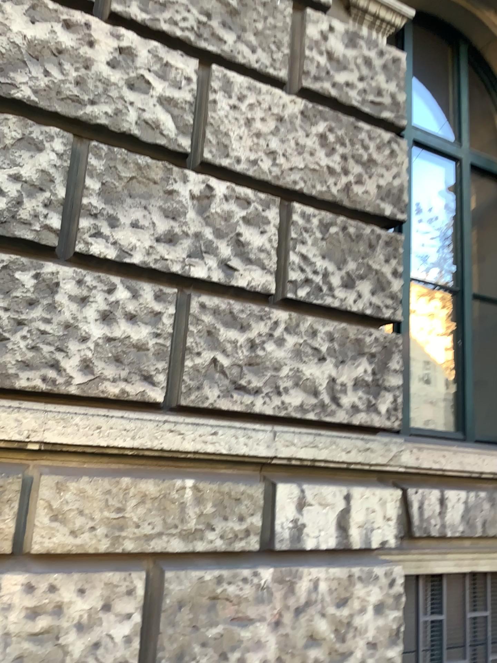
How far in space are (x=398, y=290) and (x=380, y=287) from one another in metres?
0.14

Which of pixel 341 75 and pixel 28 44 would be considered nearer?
pixel 28 44

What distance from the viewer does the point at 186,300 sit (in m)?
2.15

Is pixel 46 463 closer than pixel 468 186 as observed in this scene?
Yes

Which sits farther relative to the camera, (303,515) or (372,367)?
(372,367)

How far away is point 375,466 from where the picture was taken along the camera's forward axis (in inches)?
96.0

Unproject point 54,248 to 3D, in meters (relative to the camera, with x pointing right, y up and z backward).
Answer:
(-0.69, 0.27, -1.96)

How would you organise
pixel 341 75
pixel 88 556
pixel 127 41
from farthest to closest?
1. pixel 341 75
2. pixel 127 41
3. pixel 88 556

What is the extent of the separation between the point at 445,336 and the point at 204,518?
2.30m

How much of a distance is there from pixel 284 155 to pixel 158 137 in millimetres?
598

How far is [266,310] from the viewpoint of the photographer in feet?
7.60

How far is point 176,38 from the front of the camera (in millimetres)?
2309

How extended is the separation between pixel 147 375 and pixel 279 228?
88cm

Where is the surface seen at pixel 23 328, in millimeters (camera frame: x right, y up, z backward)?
(-747, -15, -1829)

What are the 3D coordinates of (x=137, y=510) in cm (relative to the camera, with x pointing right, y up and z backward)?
(-38, -64, -190)

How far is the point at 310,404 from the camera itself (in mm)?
2320

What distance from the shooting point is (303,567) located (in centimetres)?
217

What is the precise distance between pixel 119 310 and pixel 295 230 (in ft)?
2.89

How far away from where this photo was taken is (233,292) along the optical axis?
2264mm

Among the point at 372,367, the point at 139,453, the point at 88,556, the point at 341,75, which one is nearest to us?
the point at 88,556

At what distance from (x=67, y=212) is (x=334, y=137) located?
4.36 feet

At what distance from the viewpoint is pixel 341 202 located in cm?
259

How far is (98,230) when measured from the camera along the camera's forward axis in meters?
2.02
